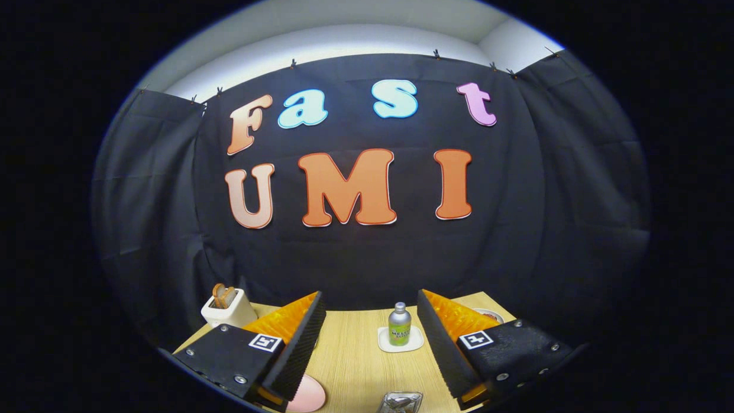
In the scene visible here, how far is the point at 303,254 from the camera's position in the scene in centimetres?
76.5

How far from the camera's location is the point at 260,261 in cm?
80.1

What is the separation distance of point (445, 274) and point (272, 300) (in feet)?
2.88

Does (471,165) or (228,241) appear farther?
(228,241)

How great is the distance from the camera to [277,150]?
0.75 m

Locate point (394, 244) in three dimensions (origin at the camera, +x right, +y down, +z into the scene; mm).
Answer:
(106, 168, 740)

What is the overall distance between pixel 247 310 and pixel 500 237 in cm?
109.5

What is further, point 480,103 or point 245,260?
point 245,260

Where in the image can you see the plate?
(307, 395)

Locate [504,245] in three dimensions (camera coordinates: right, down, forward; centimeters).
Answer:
(63.4, 19.8, 71.7)

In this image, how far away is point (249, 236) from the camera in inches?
31.42

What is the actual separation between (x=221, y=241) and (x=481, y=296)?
4.220ft

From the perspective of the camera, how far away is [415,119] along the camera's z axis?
0.70 m

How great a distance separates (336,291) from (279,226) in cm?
40.4

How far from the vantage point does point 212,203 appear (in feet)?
2.62

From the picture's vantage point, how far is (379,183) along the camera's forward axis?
2.364 ft

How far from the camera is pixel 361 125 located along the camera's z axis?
2.353 feet
